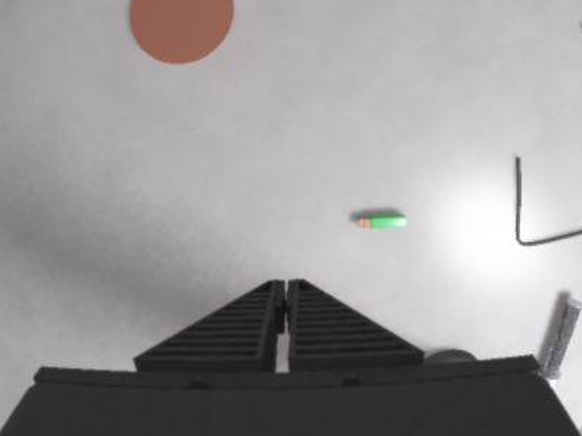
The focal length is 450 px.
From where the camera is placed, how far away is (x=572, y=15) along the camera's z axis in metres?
0.335

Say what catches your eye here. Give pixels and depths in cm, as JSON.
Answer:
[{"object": "coaster", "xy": [182, 12], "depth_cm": 33.9}, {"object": "bolt", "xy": [561, 343], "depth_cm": 42.7}, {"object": "plug", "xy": [382, 220], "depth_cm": 39.1}]

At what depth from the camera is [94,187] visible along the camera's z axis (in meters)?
0.392

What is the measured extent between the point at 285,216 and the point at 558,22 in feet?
1.031

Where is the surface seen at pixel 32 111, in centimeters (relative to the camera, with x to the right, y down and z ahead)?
(-24.1, -10.2, 36.7)

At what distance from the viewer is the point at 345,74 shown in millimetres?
361

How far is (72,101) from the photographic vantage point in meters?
0.365

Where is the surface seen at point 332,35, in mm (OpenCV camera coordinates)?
(32, -151, 350)

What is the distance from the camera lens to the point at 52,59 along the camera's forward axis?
1.155ft

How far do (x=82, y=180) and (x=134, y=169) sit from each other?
54 millimetres

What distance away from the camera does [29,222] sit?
1.320 feet

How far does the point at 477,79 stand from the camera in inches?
14.17

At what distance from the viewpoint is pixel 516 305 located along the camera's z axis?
1.428 feet
